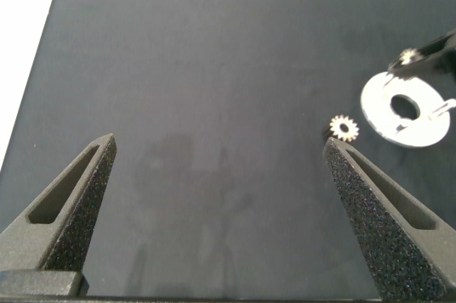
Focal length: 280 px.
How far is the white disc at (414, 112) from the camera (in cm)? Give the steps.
True size ≈ 14.4 cm
Edges: (360, 103), (449, 118)
Apparent size = √((449 − 360)² + (118 − 103)²) = 90 px
Depth = focal length × true size / apparent size = 280 × 14.4 / 90 = 44.8 cm
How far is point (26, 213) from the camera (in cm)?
7.9
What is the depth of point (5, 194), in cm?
35.2
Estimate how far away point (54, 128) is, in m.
0.393
